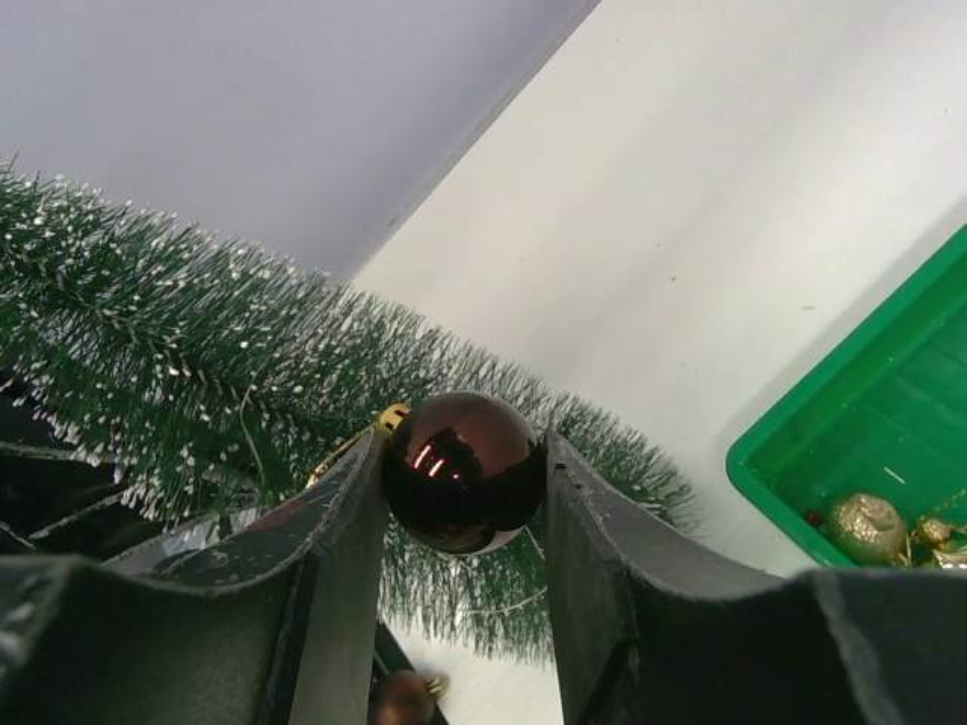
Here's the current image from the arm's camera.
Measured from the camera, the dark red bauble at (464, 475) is 4.9 in away.
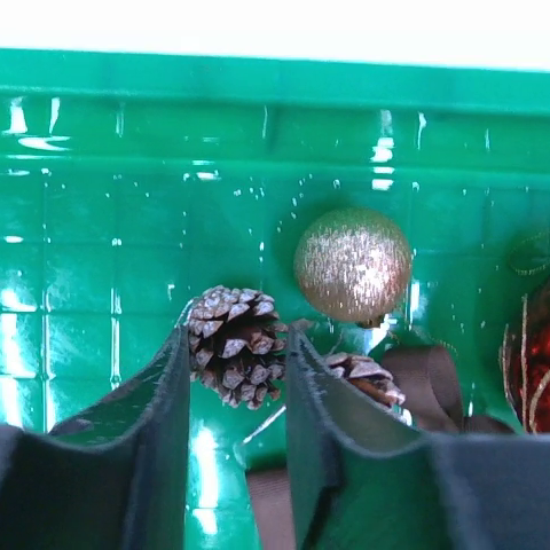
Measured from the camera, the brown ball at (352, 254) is 5.3 in away.
